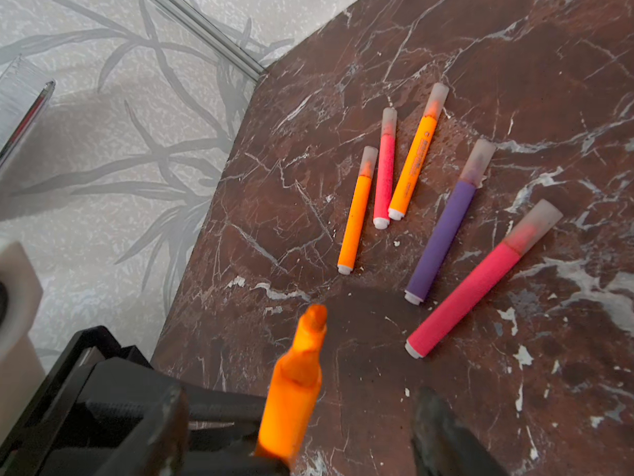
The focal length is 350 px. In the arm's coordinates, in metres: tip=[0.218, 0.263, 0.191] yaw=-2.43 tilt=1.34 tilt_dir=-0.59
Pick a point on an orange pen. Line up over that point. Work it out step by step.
Orange pen: at (427, 127)
Spot straight below the gripper: (552, 469)
Offset right in the picture ≈ 0.014 m (measured parallel to the ground, though from here the point appears left of the landing spot)
Offset up in the picture ≈ 0.248 m
Picture right, in the arm's axes = (cos(yaw), sin(yaw)) = (cos(-2.43), sin(-2.43)) = (-0.757, -0.653)
Picture up, in the arm's axes = (-sin(yaw), cos(yaw)) = (0.653, -0.757)
Move = offset right · picture right + offset up · picture up = 0.014 · (-0.757, -0.653) + 0.248 · (0.653, -0.757) = (0.151, -0.197) m
Goal = tip + move = (0.218, 0.263) + (0.151, -0.197) = (0.369, 0.066) m
Distance to move = √(0.151² + (-0.197)²) = 0.248 m
Already lined up (within 0.02 m)? 0.248 ≥ 0.02, so no
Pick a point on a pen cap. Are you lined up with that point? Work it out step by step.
Pen cap: at (544, 215)
Spot straight below the gripper: (552, 469)
Offset right in the picture ≈ 0.057 m (measured parallel to the ground, though from here the point appears left of the landing spot)
Offset up in the picture ≈ 0.118 m
Picture right, in the arm's axes = (cos(yaw), sin(yaw)) = (cos(-2.43), sin(-2.43)) = (-0.757, -0.653)
Picture up, in the arm's axes = (-sin(yaw), cos(yaw)) = (0.653, -0.757)
Move = offset right · picture right + offset up · picture up = 0.057 · (-0.757, -0.653) + 0.118 · (0.653, -0.757) = (0.034, -0.127) m
Goal = tip + move = (0.218, 0.263) + (0.034, -0.127) = (0.252, 0.136) m
Distance to move = √(0.034² + (-0.127)²) = 0.131 m
Lined up (within 0.02 m)? 0.131 ≥ 0.02, so no
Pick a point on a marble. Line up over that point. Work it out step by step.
Marble: at (603, 14)
Spot straight below the gripper: (552, 469)
Offset right in the picture ≈ 0.156 m
Offset up in the picture ≈ 0.243 m
Picture right, in the arm's axes = (cos(yaw), sin(yaw)) = (cos(-2.43), sin(-2.43)) = (-0.757, -0.653)
Picture up, in the arm's axes = (-sin(yaw), cos(yaw)) = (0.653, -0.757)
Move = offset right · picture right + offset up · picture up = 0.156 · (-0.757, -0.653) + 0.243 · (0.653, -0.757) = (0.041, -0.286) m
Goal = tip + move = (0.218, 0.263) + (0.041, -0.286) = (0.259, -0.023) m
Distance to move = √(0.041² + (-0.286)²) = 0.289 m
Already lined up (within 0.02 m)? 0.289 ≥ 0.02, so no
